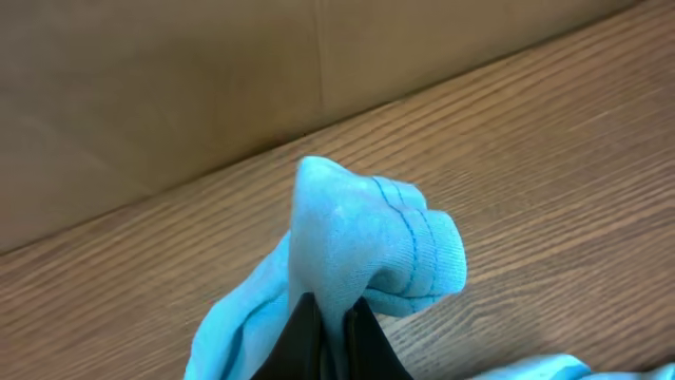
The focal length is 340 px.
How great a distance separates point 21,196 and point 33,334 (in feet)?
0.30

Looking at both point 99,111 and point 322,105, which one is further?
point 322,105

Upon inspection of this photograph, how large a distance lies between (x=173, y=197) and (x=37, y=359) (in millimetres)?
128

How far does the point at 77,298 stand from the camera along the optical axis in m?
0.23

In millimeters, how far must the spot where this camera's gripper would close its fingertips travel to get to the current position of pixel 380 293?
17

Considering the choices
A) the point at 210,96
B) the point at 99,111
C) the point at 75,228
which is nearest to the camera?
the point at 99,111

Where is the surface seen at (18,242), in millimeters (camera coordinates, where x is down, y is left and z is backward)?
(36, 226, -239)

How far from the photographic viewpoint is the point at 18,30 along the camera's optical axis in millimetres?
127

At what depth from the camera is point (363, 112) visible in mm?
283

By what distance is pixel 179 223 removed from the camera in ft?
0.82

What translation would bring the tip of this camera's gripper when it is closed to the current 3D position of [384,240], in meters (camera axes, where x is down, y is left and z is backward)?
(-0.019, -0.014, -0.005)

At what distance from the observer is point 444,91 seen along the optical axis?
29.0 cm

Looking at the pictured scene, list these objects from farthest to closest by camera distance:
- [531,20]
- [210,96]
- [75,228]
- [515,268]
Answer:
1. [531,20]
2. [75,228]
3. [515,268]
4. [210,96]

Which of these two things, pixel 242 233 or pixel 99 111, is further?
pixel 242 233

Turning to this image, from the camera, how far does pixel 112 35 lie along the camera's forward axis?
144 millimetres

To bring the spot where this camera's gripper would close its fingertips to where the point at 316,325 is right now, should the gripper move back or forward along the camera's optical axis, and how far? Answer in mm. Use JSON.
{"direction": "back", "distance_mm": 20}

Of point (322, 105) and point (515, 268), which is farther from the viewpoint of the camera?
point (322, 105)

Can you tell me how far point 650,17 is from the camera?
31.6cm

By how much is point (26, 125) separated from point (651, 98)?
1.399ft

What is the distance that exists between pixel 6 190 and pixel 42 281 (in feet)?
0.26

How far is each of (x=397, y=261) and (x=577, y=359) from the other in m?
0.17

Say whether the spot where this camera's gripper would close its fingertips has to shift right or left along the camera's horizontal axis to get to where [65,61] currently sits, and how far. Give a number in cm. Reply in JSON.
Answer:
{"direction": "left", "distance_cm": 11.5}

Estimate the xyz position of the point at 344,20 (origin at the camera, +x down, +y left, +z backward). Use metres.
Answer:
(-0.097, -0.003, -0.194)

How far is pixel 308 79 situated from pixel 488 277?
177mm

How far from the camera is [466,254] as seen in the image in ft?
0.76

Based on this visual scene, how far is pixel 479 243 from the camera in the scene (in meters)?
0.24

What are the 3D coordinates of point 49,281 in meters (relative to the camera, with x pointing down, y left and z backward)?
(0.062, 0.201, -0.235)
